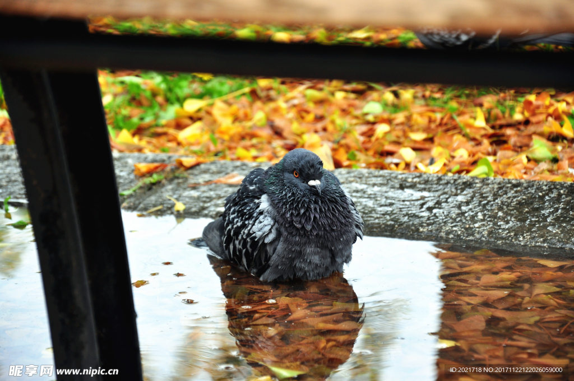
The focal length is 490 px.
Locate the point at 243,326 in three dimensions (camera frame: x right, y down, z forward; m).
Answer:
(-0.23, 0.72, 2.61)

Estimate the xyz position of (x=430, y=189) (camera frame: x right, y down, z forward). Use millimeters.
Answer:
(1132, -11, 3889)

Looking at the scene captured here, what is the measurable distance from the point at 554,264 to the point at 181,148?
403cm

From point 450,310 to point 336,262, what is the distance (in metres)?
0.77

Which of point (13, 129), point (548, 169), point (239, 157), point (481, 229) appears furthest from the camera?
point (239, 157)

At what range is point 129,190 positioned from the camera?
14.0 ft

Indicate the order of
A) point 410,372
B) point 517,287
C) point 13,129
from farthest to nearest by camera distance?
point 517,287 > point 410,372 > point 13,129

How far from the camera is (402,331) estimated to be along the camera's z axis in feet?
7.95

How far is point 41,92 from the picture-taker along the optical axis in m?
1.31

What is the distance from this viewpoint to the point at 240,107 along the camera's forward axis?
6.55m

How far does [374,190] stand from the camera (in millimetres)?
4020

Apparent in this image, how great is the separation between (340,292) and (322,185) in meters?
0.67

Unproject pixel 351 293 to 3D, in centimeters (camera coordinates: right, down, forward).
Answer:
(38, 61, 292)

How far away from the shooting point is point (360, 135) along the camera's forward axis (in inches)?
218

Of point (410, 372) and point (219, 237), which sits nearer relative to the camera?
point (410, 372)

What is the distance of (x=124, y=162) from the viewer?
15.3ft

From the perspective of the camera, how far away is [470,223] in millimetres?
3428

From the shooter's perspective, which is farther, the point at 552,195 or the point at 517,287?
the point at 552,195

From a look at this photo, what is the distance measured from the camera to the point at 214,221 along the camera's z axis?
3.53 metres

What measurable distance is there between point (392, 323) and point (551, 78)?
6.42ft

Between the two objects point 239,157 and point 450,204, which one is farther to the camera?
point 239,157

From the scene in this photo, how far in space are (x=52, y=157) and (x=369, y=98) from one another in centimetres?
555

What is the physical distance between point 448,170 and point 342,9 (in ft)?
13.5
